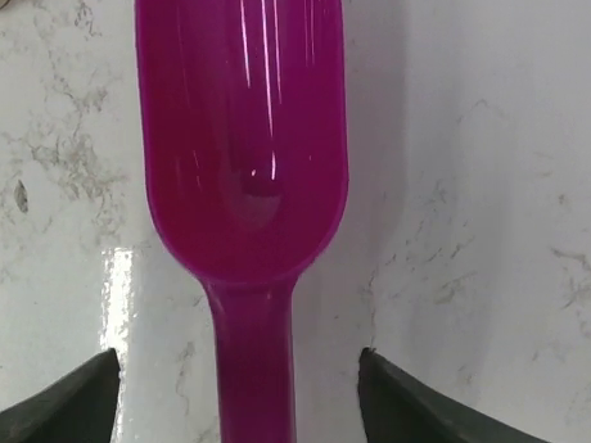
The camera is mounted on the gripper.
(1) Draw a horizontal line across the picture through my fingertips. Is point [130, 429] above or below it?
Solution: Below.
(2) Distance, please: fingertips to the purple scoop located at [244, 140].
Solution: Approximately 6.6cm.
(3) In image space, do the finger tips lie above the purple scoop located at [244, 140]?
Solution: No.
